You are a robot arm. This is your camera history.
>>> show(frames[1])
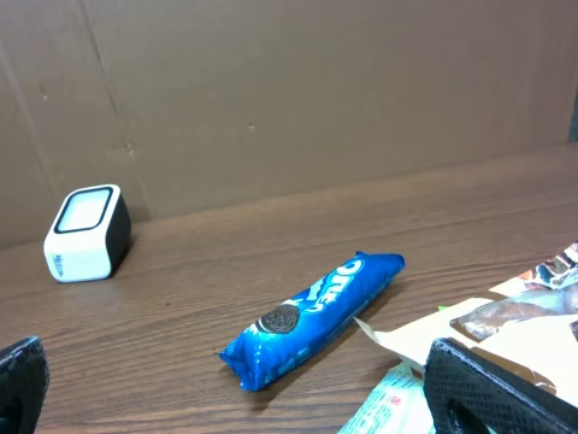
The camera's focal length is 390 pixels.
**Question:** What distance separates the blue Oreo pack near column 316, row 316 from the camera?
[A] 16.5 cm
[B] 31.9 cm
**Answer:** [B] 31.9 cm

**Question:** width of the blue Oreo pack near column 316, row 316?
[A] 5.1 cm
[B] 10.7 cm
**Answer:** [A] 5.1 cm

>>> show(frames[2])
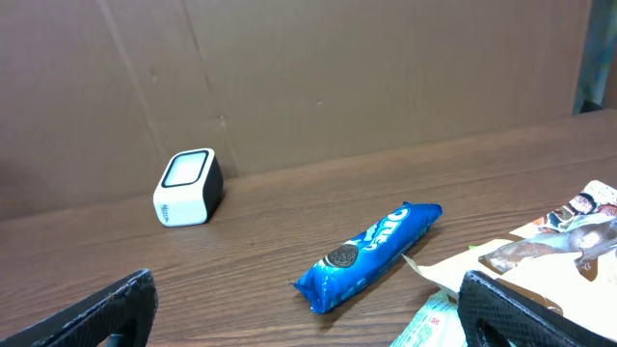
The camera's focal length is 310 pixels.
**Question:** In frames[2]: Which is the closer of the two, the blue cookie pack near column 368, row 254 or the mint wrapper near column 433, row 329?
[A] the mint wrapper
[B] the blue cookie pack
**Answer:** [A] the mint wrapper

